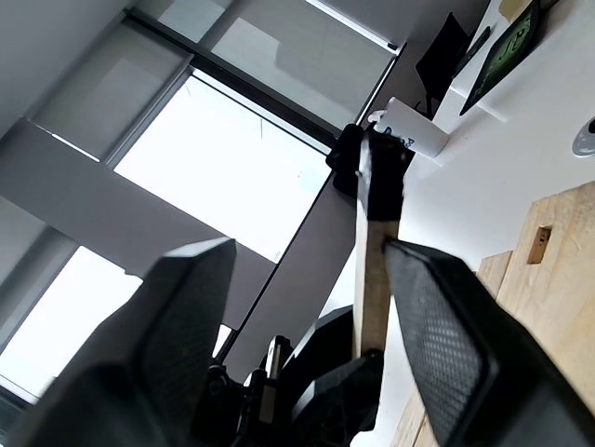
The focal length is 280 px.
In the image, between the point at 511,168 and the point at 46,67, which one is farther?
the point at 46,67

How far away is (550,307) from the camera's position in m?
0.188

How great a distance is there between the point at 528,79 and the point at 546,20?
0.597 feet

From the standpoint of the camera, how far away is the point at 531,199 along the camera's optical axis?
0.989ft

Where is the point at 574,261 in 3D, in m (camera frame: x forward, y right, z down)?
(0.190, 0.183, 0.016)

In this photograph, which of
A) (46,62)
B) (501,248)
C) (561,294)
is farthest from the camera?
(46,62)

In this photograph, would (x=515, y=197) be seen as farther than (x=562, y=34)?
No

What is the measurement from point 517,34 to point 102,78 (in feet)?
7.834

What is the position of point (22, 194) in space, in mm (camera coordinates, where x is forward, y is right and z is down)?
(1658, -1660, -252)

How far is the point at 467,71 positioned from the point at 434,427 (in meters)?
1.105

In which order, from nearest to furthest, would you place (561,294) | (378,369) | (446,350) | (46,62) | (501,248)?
(446,350) < (378,369) < (561,294) < (501,248) < (46,62)

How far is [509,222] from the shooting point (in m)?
0.313

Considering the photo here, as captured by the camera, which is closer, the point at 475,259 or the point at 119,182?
the point at 475,259

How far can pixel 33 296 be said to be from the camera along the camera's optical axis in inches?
67.61

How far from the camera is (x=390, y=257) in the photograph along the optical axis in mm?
91

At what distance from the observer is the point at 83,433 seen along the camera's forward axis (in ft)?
0.155

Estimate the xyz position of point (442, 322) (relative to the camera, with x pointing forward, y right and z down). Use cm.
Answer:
(6.5, 3.2, 2.0)

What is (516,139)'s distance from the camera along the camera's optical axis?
1.306ft

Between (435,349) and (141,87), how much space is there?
2.505m

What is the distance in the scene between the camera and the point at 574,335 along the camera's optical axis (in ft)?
0.539

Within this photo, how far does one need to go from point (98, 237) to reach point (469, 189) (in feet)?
6.361

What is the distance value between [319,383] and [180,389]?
87 millimetres

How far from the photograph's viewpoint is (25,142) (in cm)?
170.2
